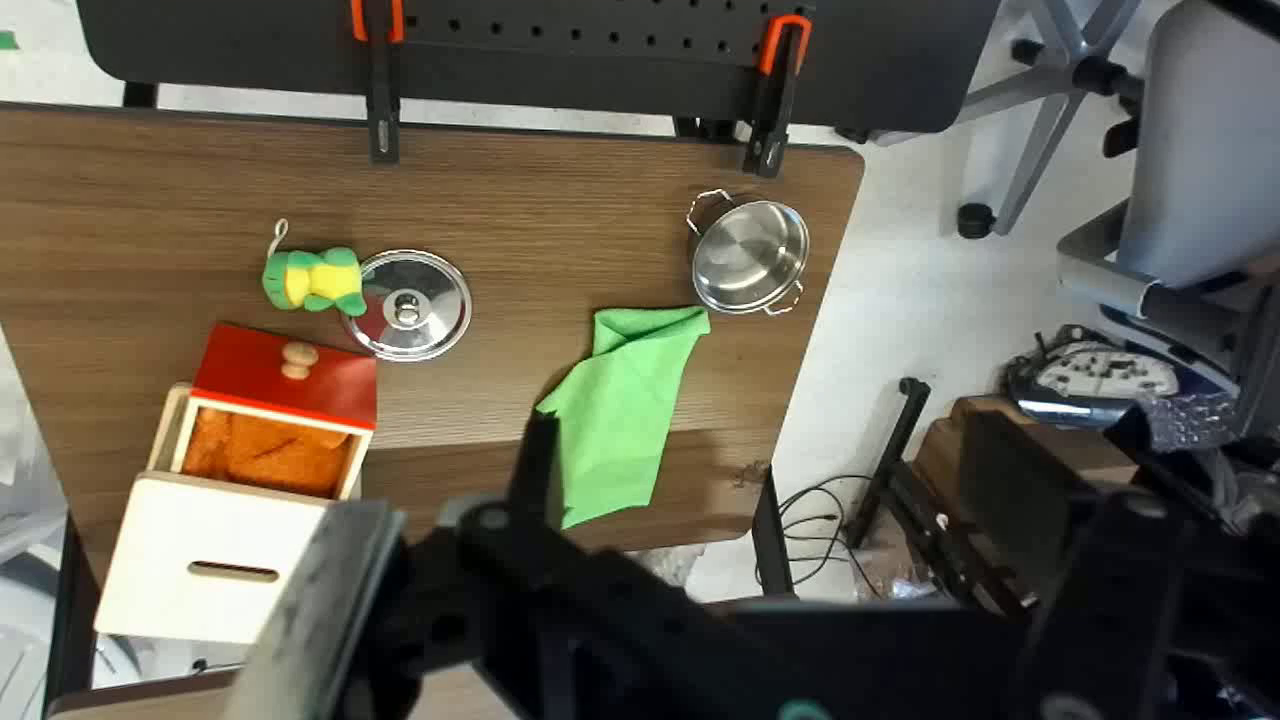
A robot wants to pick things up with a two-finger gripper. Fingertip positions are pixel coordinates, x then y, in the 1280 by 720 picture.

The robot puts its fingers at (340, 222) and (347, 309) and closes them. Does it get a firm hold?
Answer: Yes

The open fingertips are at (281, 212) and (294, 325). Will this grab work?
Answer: No

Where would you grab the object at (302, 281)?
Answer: [[253, 265], [378, 277]]

